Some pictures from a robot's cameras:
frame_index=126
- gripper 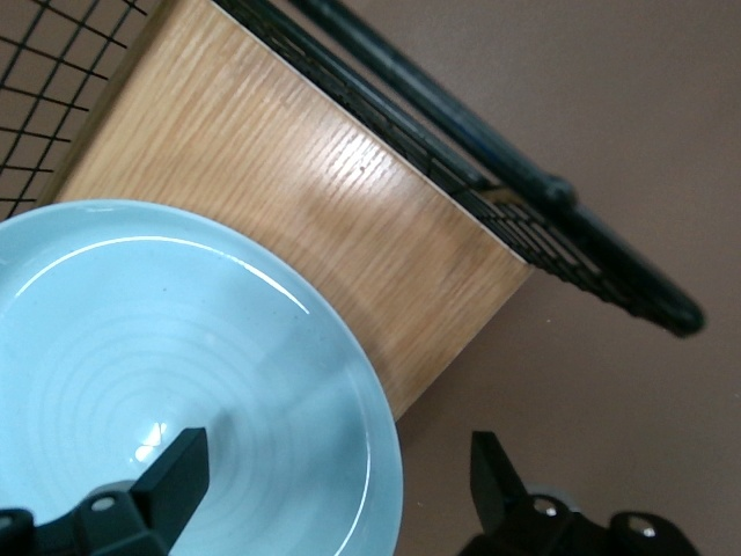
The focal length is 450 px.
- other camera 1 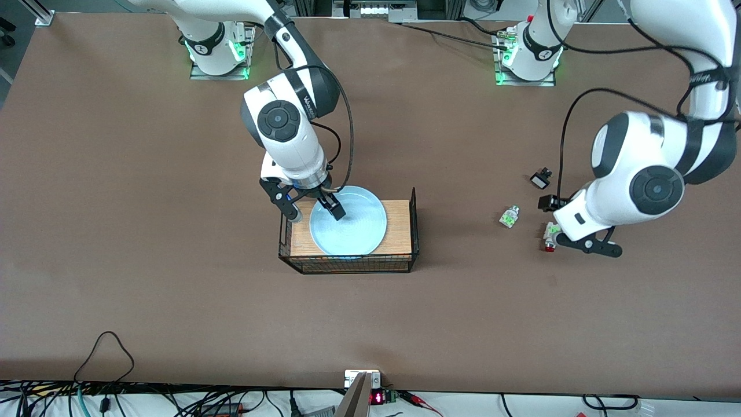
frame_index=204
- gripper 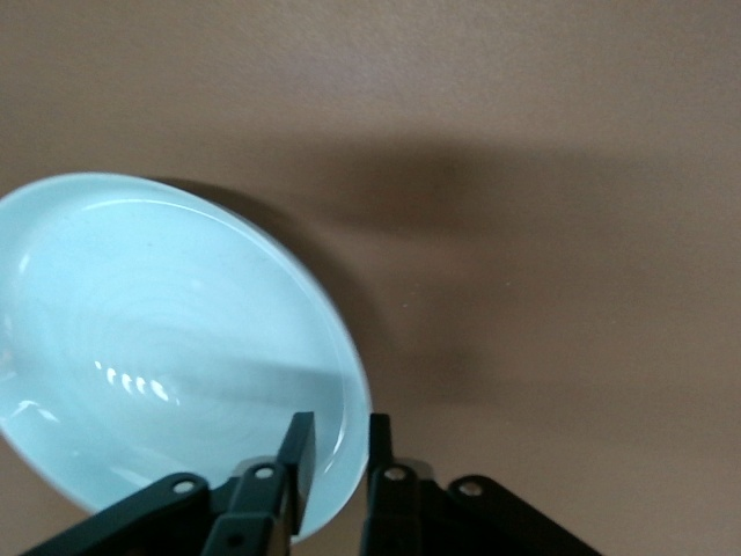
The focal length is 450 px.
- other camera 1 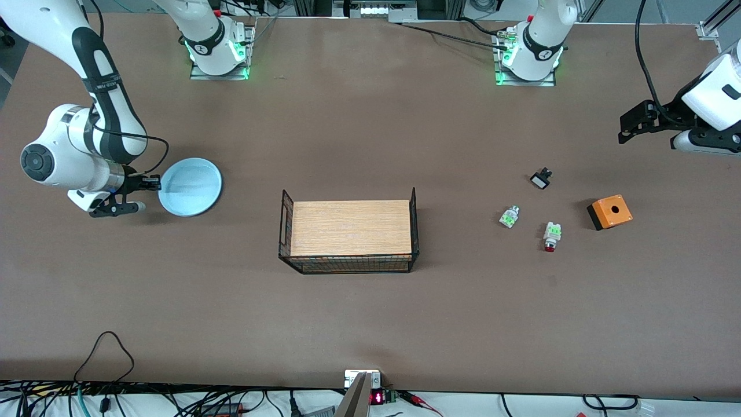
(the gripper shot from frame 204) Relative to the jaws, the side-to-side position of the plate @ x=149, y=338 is 84 mm to the left.
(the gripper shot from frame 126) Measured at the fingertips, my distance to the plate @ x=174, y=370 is 68 mm.
